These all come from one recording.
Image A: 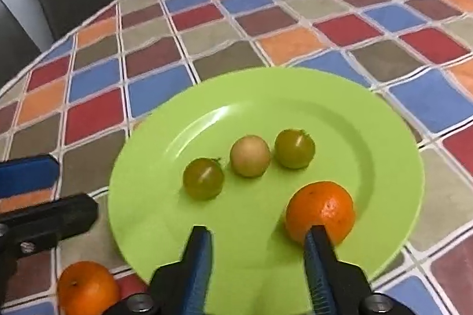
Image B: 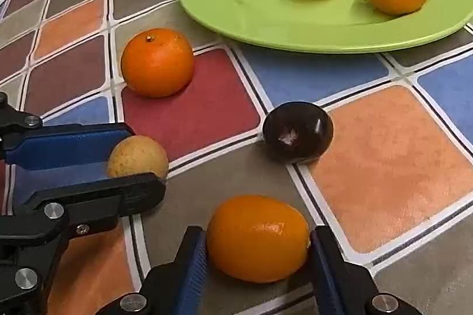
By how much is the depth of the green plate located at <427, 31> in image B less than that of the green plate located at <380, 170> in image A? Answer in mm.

62 millimeters

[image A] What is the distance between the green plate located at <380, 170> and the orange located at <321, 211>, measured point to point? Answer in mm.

67 millimeters

